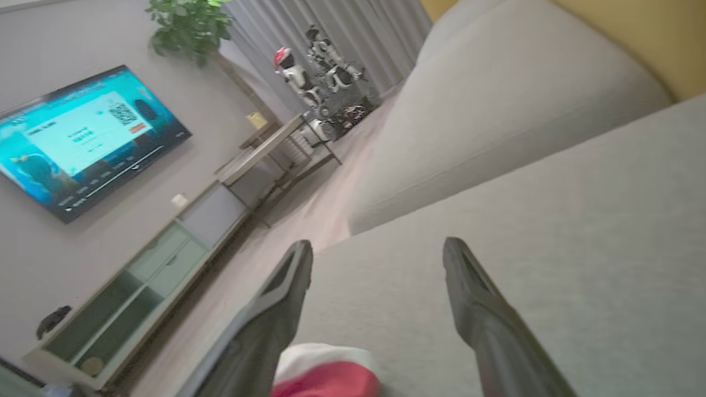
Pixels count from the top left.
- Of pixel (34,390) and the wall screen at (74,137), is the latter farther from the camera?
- yes
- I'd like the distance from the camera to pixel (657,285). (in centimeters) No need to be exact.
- 15 centimeters
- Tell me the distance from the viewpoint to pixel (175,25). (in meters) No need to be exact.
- 3.05 meters
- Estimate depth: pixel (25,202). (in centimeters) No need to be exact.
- 196 centimeters
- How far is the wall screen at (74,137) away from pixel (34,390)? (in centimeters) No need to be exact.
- 152 centimeters
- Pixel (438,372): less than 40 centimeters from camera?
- yes
